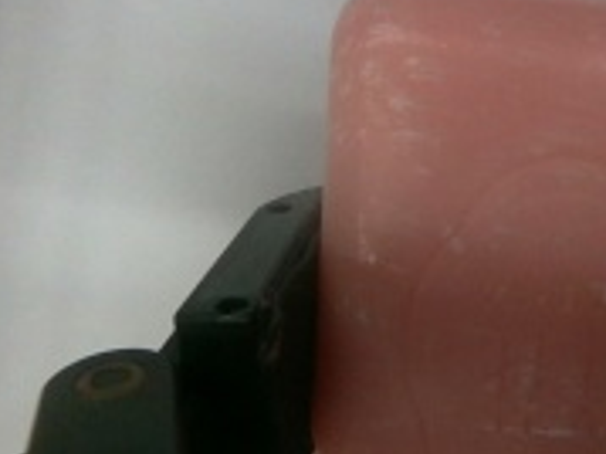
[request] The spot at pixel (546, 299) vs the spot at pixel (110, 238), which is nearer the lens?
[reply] the spot at pixel (546, 299)
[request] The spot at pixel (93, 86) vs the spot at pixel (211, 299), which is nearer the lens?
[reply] the spot at pixel (211, 299)
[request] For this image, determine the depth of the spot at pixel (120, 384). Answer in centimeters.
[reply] 6.9 cm
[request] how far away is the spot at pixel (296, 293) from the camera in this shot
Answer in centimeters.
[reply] 7.6 cm
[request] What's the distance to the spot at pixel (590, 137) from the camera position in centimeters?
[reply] 6.5 cm
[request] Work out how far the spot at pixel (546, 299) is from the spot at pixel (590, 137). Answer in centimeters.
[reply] 1.6 cm
